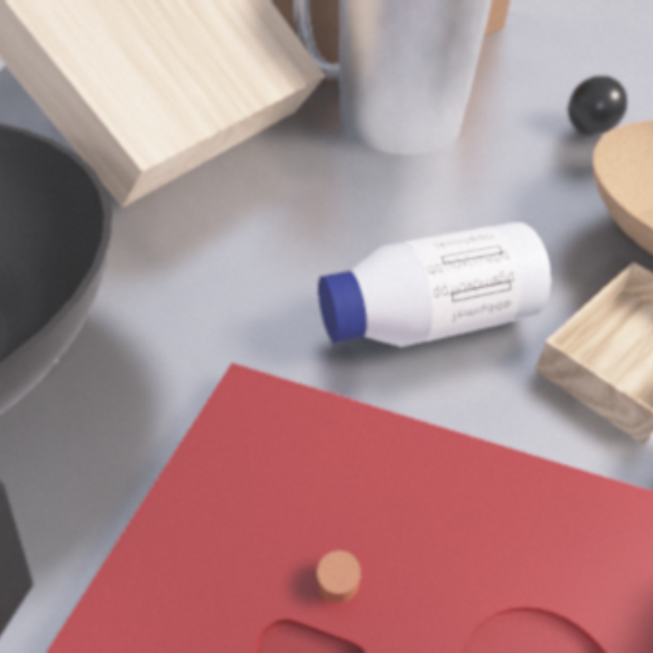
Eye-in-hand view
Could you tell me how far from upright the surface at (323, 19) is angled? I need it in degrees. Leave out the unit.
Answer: 0
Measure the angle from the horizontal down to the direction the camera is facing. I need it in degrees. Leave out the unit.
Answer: 47
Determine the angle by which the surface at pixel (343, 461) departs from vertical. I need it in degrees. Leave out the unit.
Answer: 90
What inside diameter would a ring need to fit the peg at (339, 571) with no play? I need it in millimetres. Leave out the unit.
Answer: 13
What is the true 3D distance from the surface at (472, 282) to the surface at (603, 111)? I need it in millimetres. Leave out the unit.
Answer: 223
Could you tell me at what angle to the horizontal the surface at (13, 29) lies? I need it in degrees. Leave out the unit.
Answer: 89
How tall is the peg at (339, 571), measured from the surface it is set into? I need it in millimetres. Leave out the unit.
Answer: 8
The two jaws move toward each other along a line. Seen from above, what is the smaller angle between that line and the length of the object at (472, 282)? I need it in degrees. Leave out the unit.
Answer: 20
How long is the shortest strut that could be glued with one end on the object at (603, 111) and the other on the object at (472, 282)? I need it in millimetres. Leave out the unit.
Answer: 166
